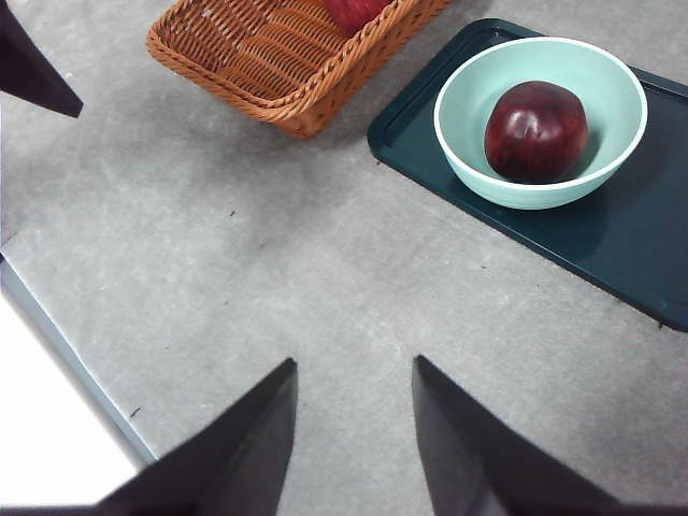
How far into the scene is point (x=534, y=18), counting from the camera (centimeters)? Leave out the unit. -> 41.1
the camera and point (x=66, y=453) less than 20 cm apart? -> No.
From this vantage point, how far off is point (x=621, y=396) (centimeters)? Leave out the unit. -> 26.5
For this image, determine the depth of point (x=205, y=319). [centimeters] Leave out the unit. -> 34.6
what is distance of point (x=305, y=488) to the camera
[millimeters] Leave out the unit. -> 279
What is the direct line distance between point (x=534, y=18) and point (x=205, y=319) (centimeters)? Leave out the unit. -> 36.3
